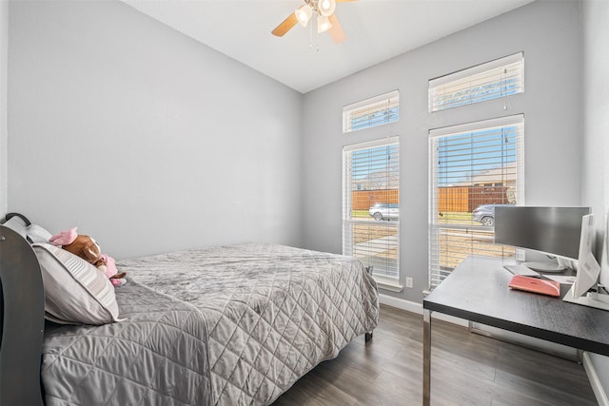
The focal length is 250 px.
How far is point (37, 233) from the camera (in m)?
1.438
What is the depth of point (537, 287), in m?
1.306
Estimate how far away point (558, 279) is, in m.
1.505
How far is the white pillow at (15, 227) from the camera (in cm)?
146.8
